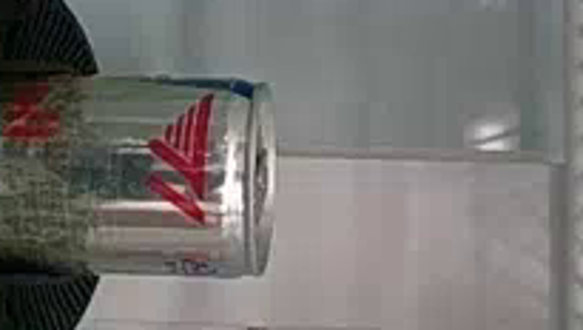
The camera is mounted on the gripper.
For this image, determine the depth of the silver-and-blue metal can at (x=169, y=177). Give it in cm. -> about 15 cm
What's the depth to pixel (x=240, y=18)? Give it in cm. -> about 32 cm
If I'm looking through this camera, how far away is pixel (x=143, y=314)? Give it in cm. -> about 30 cm
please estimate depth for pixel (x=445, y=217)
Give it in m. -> about 0.30 m
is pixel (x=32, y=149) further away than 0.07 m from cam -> yep
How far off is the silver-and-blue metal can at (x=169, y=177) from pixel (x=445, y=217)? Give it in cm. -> about 18 cm
